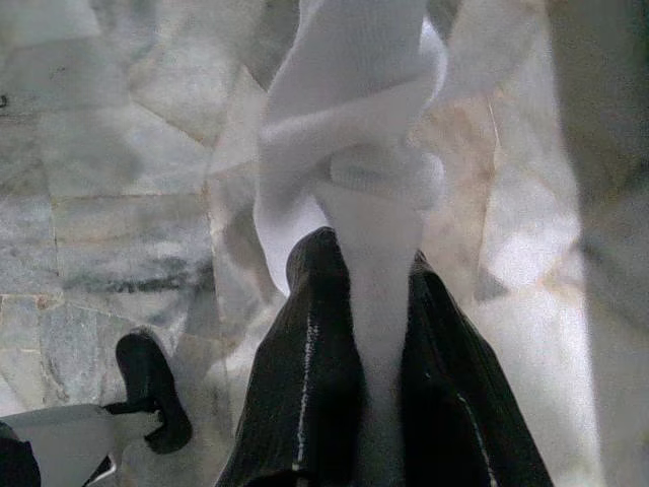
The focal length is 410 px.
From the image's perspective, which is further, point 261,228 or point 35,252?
point 35,252

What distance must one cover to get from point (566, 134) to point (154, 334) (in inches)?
28.88

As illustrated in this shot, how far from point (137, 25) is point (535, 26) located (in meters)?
0.67

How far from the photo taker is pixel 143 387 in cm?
62.1

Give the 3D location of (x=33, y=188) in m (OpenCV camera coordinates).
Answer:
(-0.502, -0.089, 0.705)

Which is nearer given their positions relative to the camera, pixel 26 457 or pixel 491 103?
pixel 26 457

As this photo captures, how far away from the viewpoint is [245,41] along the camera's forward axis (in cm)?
69.7

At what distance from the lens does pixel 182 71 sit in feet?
2.30

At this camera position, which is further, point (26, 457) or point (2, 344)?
point (2, 344)

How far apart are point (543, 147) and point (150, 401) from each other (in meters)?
0.72

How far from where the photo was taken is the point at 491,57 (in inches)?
26.09

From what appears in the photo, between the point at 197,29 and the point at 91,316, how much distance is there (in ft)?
1.69

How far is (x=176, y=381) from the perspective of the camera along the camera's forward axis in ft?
2.16

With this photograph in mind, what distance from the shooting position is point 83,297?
0.68 m

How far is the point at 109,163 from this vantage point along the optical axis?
0.70m

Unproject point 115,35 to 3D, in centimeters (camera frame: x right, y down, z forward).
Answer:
(-36.8, -35.8, 71.6)

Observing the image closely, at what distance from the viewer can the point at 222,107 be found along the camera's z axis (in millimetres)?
693

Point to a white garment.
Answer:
(355, 111)
